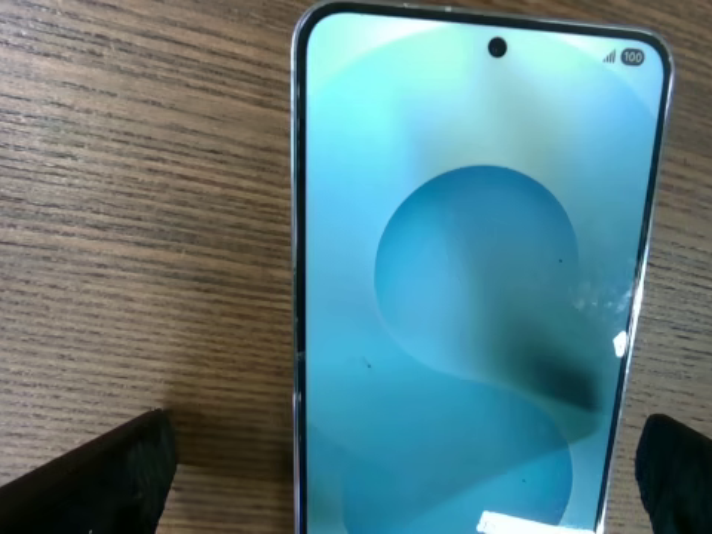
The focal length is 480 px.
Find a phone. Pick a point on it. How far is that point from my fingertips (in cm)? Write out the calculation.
Where the fingertips would meet: pixel (408, 438), depth ~ 9.5 cm
Phone: pixel (479, 125), depth ~ 8.7 cm
Forward = object depth - fingertip depth = 8.7 - 9.5 = -0.8 cm
Right of the fingertips ~ 1.3 cm
Down from the fingertips ~ -6.0 cm
Distance = sqrt(forward**2 + right**2 + down**2) = sqrt((-0.8)**2 + 1.3**2 + (-6.0)**2) = 6.2 cm
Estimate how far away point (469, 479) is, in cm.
10.4
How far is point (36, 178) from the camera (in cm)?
8.5
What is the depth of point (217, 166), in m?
0.09
